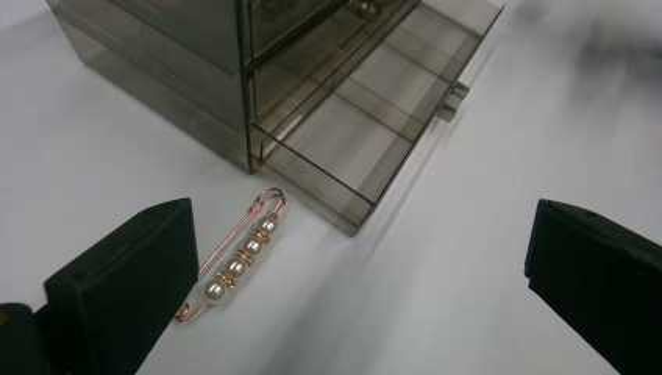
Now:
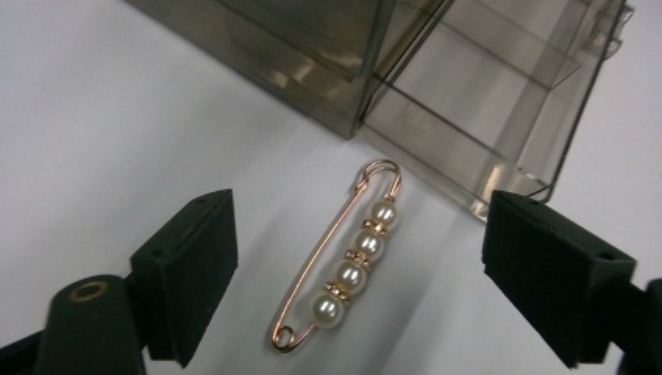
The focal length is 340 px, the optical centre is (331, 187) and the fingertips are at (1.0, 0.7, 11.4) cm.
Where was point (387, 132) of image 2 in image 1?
[282, 170]
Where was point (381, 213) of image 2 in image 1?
[265, 224]
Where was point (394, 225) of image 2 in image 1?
[276, 234]
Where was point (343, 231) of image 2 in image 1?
[239, 238]
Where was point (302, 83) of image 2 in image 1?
[216, 134]
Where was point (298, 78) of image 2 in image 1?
[213, 131]
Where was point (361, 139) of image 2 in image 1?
[261, 174]
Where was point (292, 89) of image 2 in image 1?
[213, 139]
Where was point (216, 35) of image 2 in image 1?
[159, 99]
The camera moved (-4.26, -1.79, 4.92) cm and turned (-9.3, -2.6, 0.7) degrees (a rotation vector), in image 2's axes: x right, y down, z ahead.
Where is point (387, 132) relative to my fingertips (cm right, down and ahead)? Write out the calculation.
Match in image 1: (282, 170)
Lens distortion: small
Without the rotation = (282, 170) rotated by (9.3, 2.6, -0.7) degrees = (296, 114)
Parallax in x = 296 - 387 = -91 px
Pixels from centre = 296 - 331 = -35 px
Depth = (focal length · move right - pixels from centre · move ahead) / parallax = (340 · (-4.26) - (-35) · 4.92) / (-91) = (-1448.4 - (-172.2)) / (-91) = -1276.2 / (-91) = 14.0 cm
Right of the camera = (x - centre x) · depth / focal length = (387 - 331) · 14.0 / 340 = 2.3 cm
Down from the camera = (y - centre y) · depth / focal length = (132 - 187) · 14.0 / 340 = -2.3 cm
Offset = (right, down, depth) - fingertips = (2.3, -2.3, 14.0) - (1.0, 0.7, 11.4) = (1.3, -3.0, 2.6) cm
Between the fingers? no
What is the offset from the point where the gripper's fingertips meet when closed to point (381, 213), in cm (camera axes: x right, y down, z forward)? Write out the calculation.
Match in image 1: (265, 224)
Lens distortion: small
Without the rotation = (265, 224) rotated by (9.3, 2.6, -0.7) degrees = (281, 169)
Parallax in x = 281 - 381 = -100 px
Pixels from centre = 281 - 331 = -50 px
Depth = (focal length · move right - pixels from centre · move ahead) / parallax = (340 · (-4.26) - (-50) · 4.92) / (-100) = (-1448.4 - (-246)) / (-100) = -1202.4 / (-100) = 12.0 cm
Right of the camera = (x - centre x) · depth / focal length = (381 - 331) · 12.0 / 340 = 1.8 cm
Down from the camera = (y - centre y) · depth / focal length = (213 - 187) · 12.0 / 340 = 0.9 cm
Offset = (right, down, depth) - fingertips = (1.8, 0.9, 12.0) - (1.0, 0.7, 11.4) = (0.8, 0.2, 0.6) cm
Between the fingers? maybe
